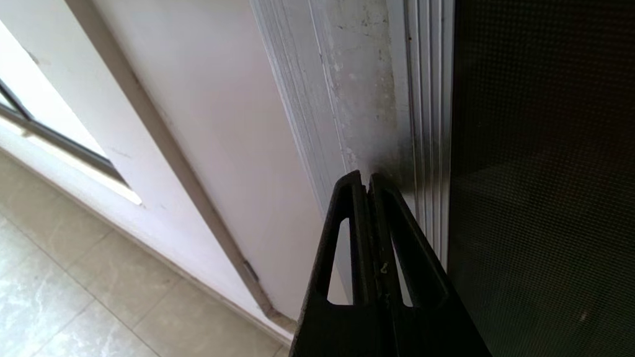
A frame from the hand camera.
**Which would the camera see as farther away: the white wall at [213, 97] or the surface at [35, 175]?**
surface at [35, 175]

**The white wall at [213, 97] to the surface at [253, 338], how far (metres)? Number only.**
1.09

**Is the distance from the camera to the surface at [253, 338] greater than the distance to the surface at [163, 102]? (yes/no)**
Yes.

